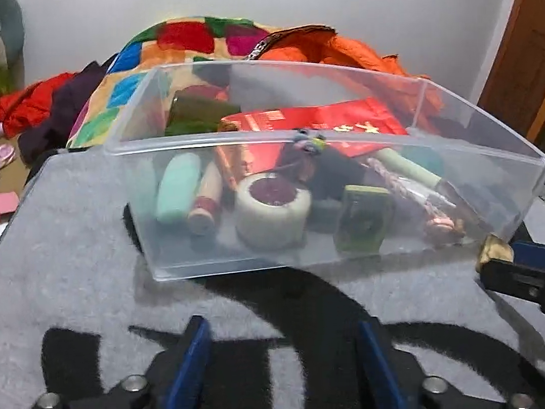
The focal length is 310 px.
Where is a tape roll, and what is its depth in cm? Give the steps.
Location: (273, 209)
Opposite edges: (235, 207), (307, 216)
Size in pixels = sqrt((307 - 235)**2 + (216 - 207)**2) = 73 px
Physical size ~ 3.1 cm
Depth = focal length * physical size / size in pixels = 310 * 3.1 / 73 = 13.2 cm
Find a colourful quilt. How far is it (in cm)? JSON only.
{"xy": [180, 39], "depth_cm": 62.0}
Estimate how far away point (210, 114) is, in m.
0.199
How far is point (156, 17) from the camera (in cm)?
117.6
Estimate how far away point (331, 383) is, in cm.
11.1
